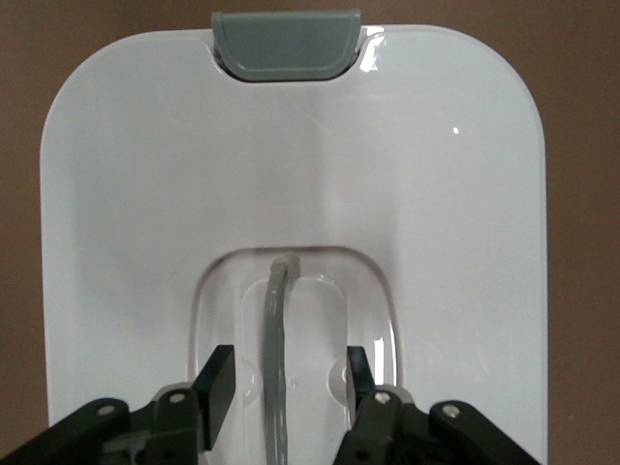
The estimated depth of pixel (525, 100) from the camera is 16.4 centimetres.
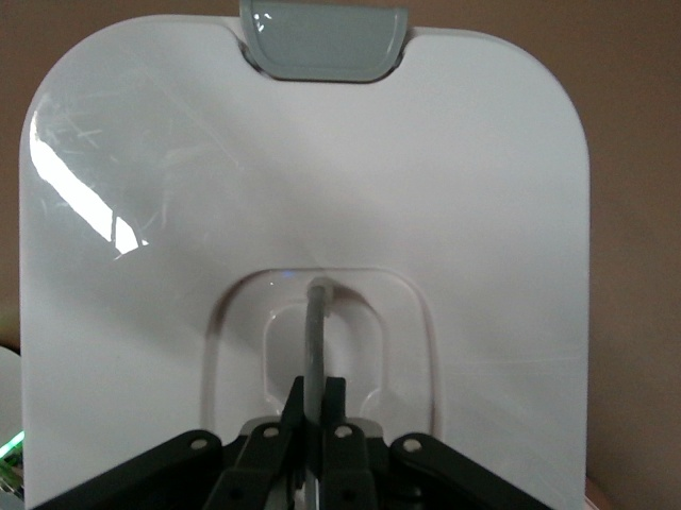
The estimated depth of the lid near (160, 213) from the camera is 15.8 centimetres.
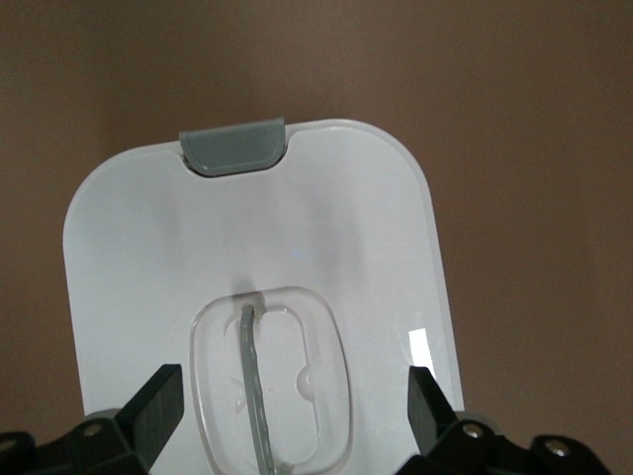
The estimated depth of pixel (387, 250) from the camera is 23.9 centimetres.
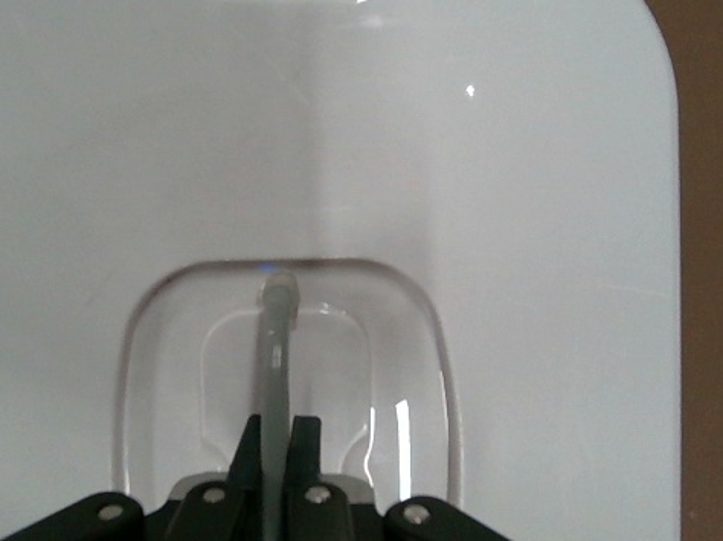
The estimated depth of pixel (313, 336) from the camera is 17.5 centimetres.
